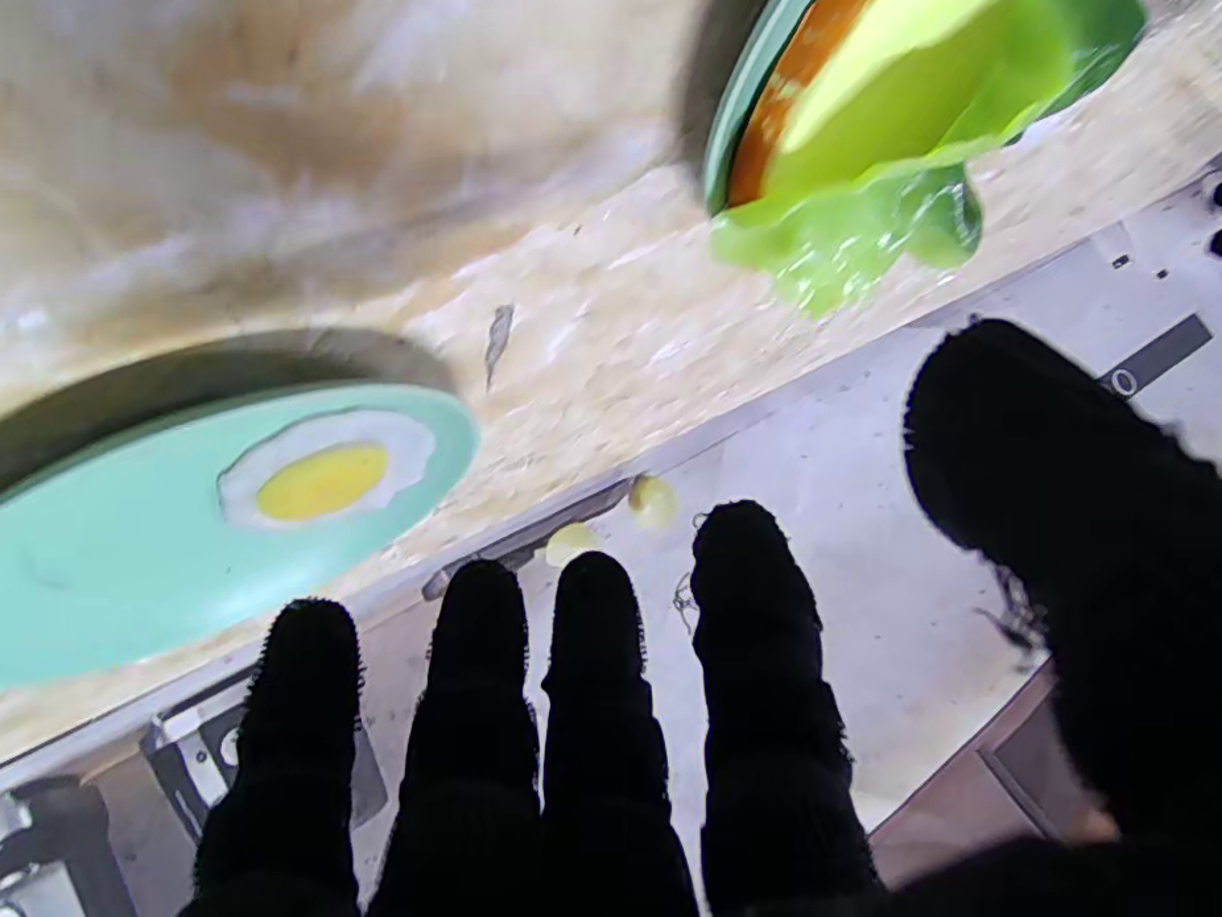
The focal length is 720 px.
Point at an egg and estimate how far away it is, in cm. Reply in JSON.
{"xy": [325, 473], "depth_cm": 24.9}
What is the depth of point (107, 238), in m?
0.137
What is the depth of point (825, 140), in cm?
20.3
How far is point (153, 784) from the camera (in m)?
0.386
